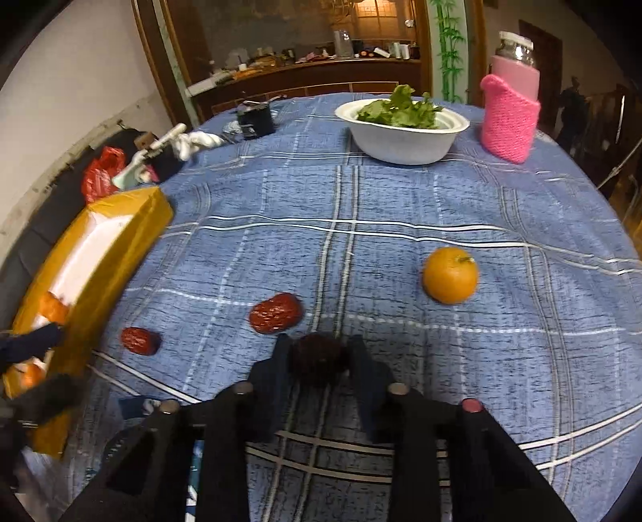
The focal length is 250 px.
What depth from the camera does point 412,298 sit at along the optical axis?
5.41 inches

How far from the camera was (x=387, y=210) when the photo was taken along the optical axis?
0.192m

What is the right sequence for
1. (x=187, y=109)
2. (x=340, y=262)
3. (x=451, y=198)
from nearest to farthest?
(x=340, y=262) → (x=451, y=198) → (x=187, y=109)

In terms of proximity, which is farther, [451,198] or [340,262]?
[451,198]

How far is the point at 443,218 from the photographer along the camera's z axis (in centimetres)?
17.3

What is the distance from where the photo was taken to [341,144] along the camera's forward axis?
278 millimetres

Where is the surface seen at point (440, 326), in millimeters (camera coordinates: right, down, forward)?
(69, 28, 124)

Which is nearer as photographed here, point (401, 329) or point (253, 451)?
point (253, 451)

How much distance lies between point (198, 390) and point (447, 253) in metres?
0.164

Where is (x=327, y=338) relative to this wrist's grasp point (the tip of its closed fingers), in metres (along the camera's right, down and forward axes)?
(0.004, -0.006, -0.012)

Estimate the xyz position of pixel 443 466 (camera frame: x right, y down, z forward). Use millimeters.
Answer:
(60, 90, 79)

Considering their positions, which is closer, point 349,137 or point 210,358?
point 210,358

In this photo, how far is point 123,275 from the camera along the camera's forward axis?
0.182m

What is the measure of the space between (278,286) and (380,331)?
0.070 metres

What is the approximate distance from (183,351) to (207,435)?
102mm

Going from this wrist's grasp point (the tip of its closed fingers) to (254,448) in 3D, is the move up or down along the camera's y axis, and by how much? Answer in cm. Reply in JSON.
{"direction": "down", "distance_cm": 5.0}

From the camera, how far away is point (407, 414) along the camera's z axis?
63mm

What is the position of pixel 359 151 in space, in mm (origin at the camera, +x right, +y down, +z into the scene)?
(50, -149, 263)

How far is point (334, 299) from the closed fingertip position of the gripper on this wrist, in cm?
3.0

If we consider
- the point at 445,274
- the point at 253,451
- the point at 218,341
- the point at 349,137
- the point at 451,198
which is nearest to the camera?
the point at 253,451

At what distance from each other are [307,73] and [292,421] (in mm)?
1182

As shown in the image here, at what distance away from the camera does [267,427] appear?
0.063 m

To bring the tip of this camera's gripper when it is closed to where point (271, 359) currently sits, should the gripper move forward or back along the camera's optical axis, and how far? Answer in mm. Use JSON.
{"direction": "back", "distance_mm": 32}

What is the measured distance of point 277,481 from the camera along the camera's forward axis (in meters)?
0.087

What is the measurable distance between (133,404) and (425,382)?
180 mm

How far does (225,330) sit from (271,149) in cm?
25.7

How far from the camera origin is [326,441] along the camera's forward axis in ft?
0.320
